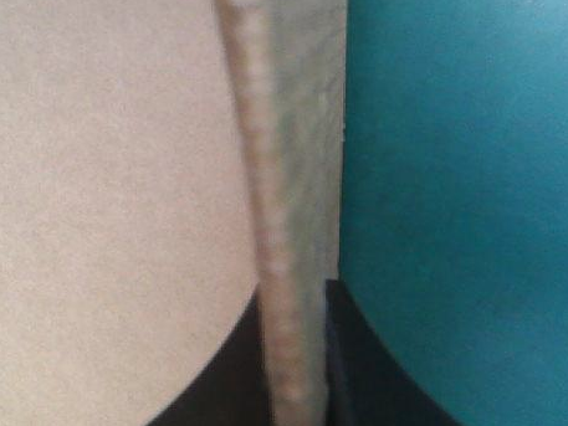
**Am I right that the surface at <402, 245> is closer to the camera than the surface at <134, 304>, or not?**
Yes.

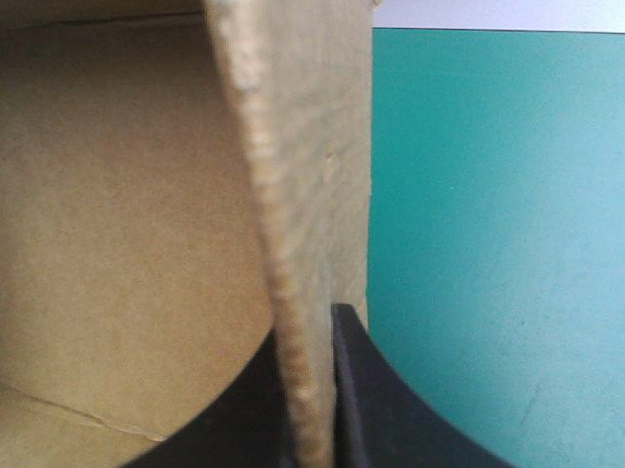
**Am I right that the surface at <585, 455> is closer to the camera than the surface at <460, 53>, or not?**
Yes.

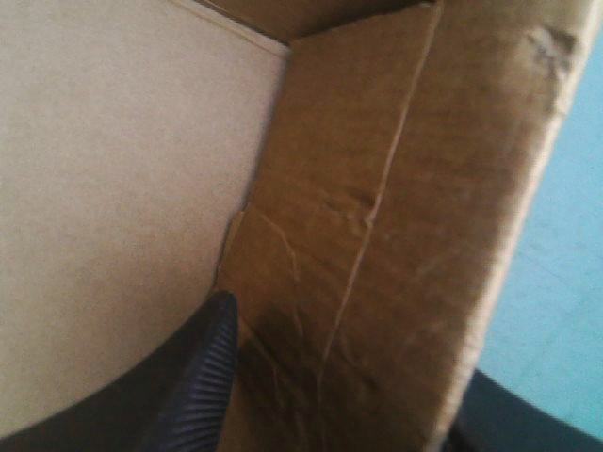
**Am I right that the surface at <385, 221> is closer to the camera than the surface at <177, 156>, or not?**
Yes.

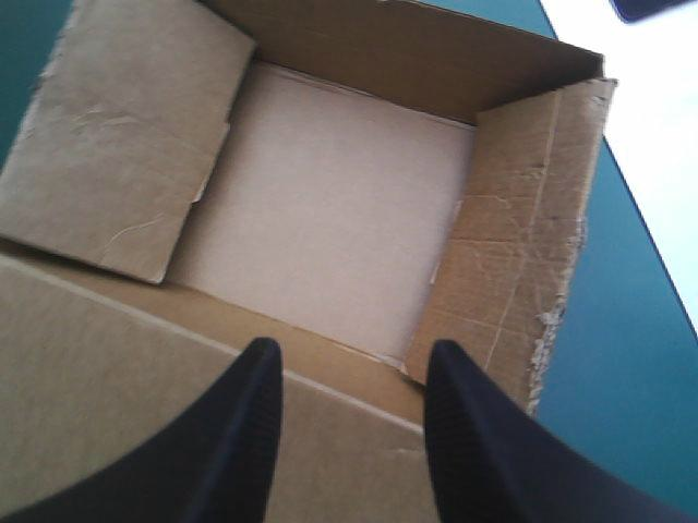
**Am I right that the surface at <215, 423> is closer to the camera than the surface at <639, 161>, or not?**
Yes.

